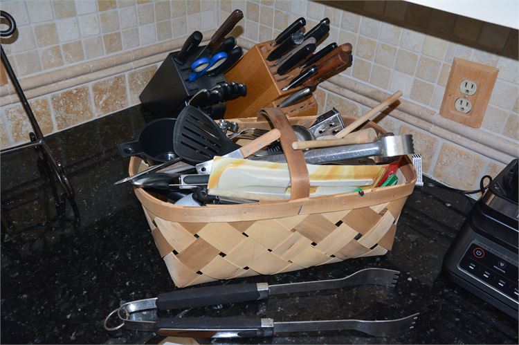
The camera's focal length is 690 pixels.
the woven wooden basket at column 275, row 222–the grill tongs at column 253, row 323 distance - 139 mm.
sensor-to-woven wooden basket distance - 950 mm.
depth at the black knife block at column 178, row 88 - 1267 mm.
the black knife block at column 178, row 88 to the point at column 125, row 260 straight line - 370 mm.
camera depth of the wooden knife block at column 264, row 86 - 1259 mm.
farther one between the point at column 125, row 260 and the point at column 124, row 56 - The point at column 124, row 56.
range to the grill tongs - 920 mm.
